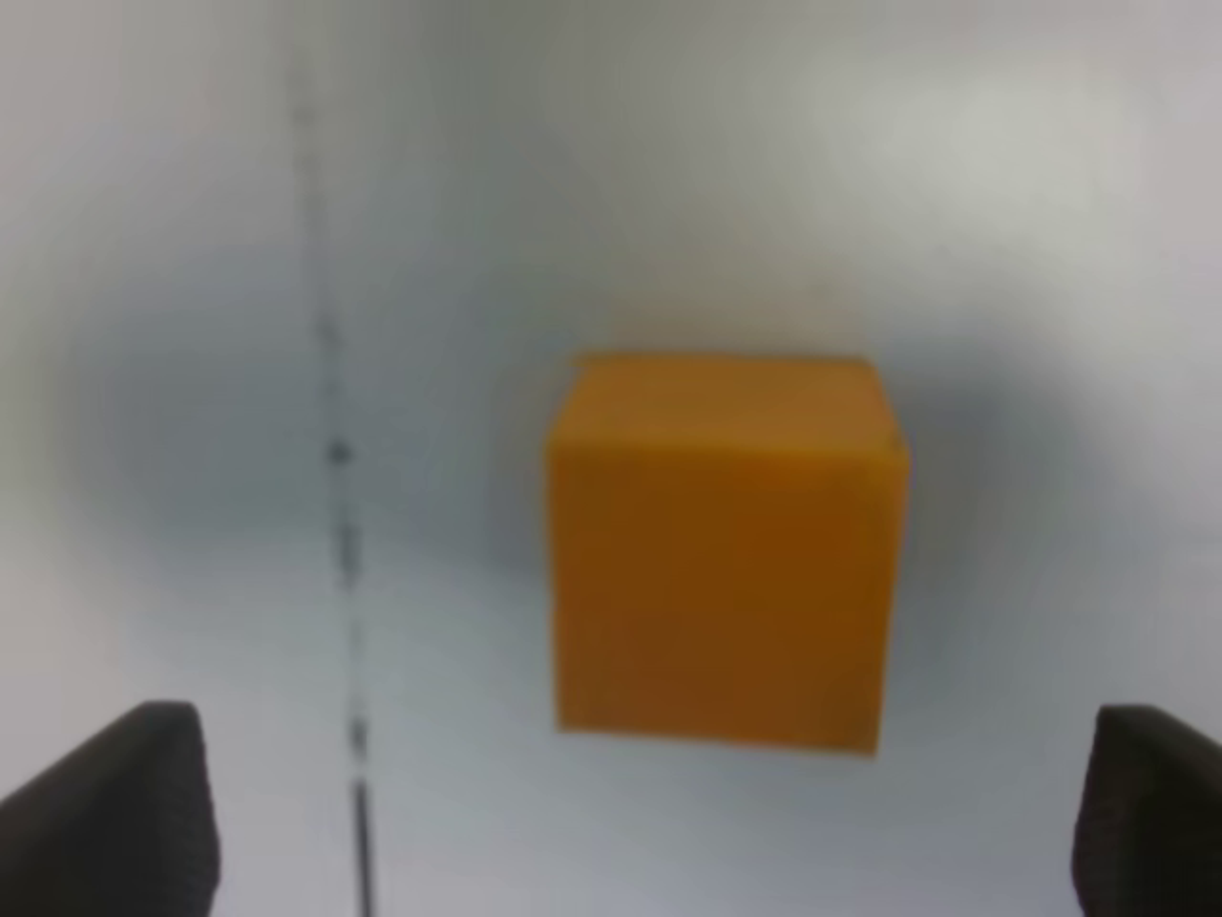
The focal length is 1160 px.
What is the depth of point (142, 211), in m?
0.181
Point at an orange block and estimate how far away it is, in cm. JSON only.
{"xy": [724, 554], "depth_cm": 15.5}
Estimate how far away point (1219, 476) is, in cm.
17.5
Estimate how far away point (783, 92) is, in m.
0.160
